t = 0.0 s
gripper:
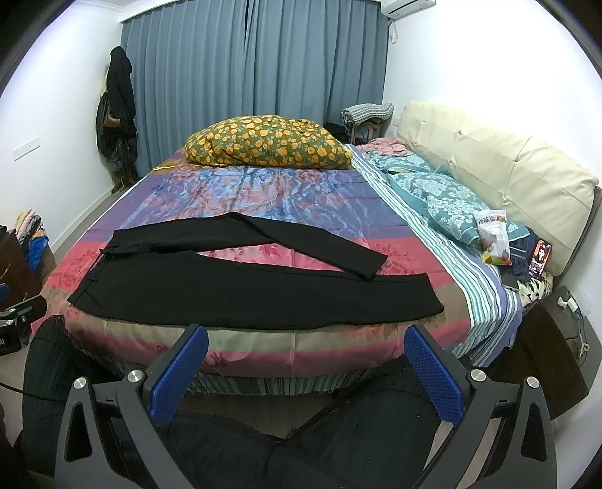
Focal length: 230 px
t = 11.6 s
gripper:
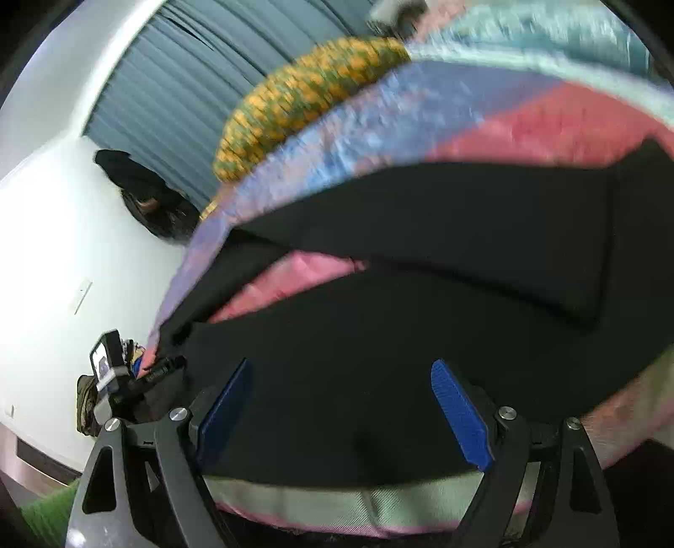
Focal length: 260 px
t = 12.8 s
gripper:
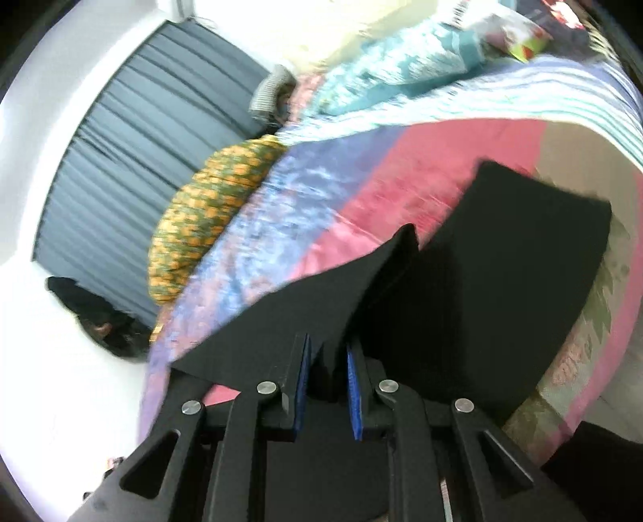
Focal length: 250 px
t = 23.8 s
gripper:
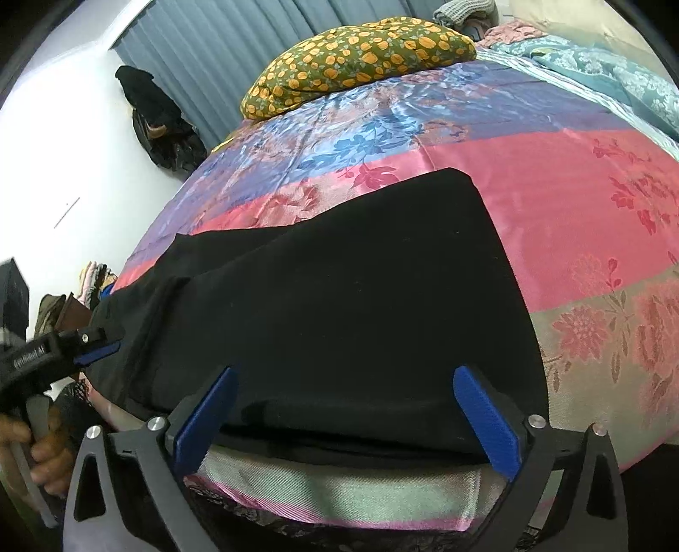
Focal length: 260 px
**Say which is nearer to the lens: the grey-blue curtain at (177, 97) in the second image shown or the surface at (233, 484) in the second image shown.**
the surface at (233, 484) in the second image shown

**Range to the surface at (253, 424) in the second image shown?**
192 millimetres

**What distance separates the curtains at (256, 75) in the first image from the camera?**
1868 millimetres

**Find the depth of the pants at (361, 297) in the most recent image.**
144 millimetres

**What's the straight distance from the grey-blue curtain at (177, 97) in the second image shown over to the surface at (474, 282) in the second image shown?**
2746 millimetres

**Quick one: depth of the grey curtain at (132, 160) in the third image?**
1612 millimetres

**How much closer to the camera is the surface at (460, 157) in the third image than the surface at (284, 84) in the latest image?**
523 millimetres

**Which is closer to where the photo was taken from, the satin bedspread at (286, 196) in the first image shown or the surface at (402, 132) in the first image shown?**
the satin bedspread at (286, 196) in the first image shown

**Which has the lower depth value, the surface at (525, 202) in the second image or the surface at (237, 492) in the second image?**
the surface at (525, 202) in the second image

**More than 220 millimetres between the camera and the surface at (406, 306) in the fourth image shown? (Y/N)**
N

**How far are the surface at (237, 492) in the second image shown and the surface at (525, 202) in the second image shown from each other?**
329 millimetres

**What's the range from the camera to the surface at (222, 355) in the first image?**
382 millimetres

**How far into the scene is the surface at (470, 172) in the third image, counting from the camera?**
183 millimetres

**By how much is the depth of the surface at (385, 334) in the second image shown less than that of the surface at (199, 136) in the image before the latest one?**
1606 millimetres

